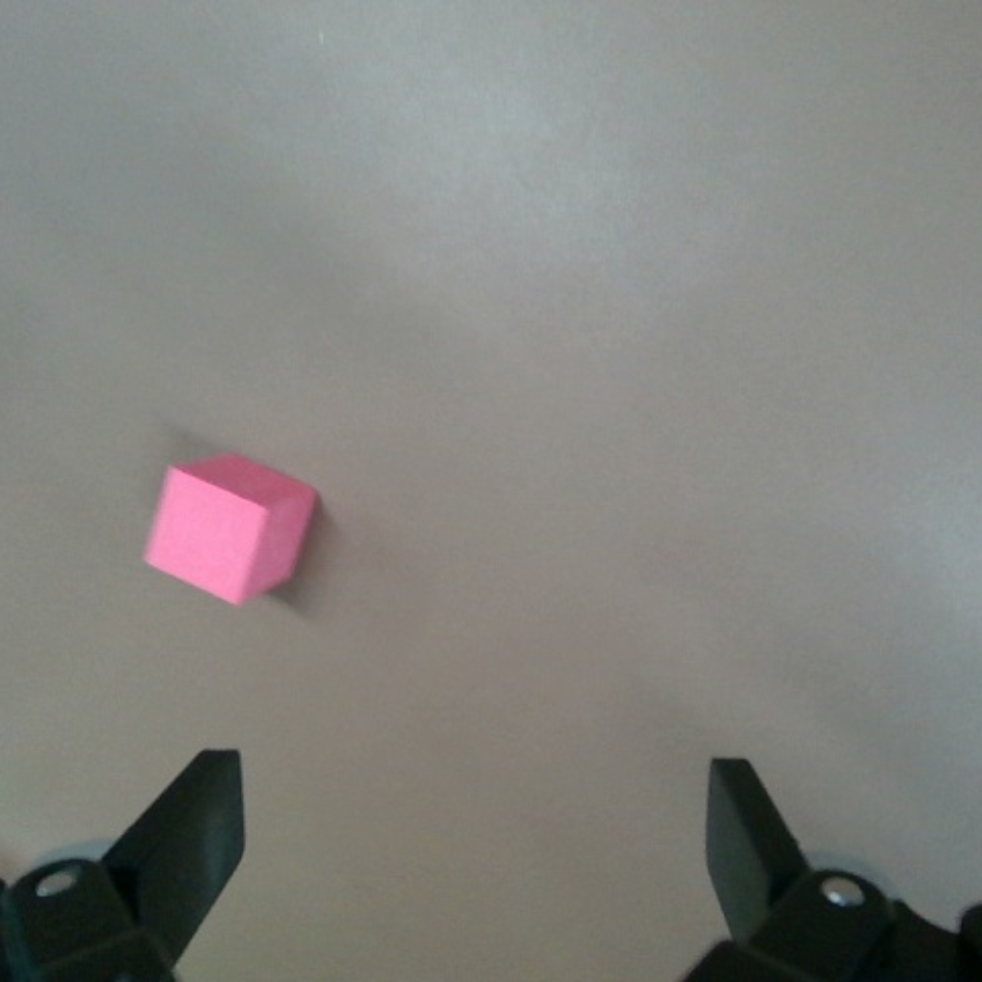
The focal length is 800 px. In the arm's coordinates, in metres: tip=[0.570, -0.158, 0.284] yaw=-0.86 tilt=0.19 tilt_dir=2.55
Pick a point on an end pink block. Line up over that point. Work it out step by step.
End pink block: pixel (230, 516)
Spot straight below the gripper: (603, 538)
Offset right in the picture ≈ -0.194 m
Offset up in the picture ≈ 0.021 m
Picture right, in the arm's axes = (cos(yaw), sin(yaw)) = (cos(-0.86), sin(-0.86)) = (0.652, -0.758)
Picture up, in the arm's axes = (-sin(yaw), cos(yaw)) = (0.758, 0.652)
Move = offset right · picture right + offset up · picture up = -0.194 · (0.652, -0.758) + 0.021 · (0.758, 0.652) = (-0.111, 0.161) m
Goal = tip + move = (0.570, -0.158) + (-0.111, 0.161) = (0.459, 0.003) m
Distance to move = √((-0.111)² + 0.161²) = 0.196 m
Lined up before moving (within 0.02 m)? 0.196 ≥ 0.02, so no
